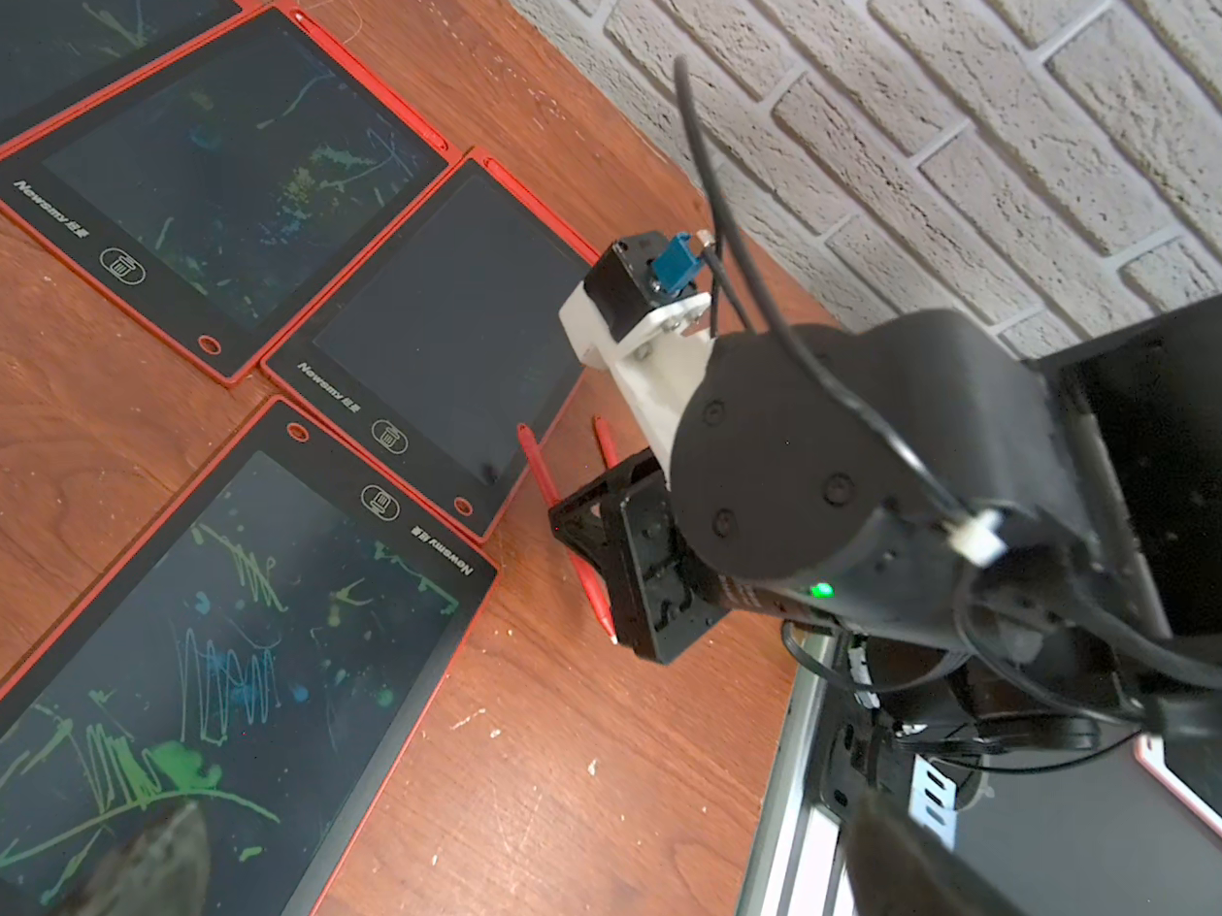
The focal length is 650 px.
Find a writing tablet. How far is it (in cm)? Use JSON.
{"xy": [233, 681], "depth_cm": 27.3}
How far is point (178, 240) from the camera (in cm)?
32.4
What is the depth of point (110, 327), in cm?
29.8
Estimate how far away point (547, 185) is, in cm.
45.7
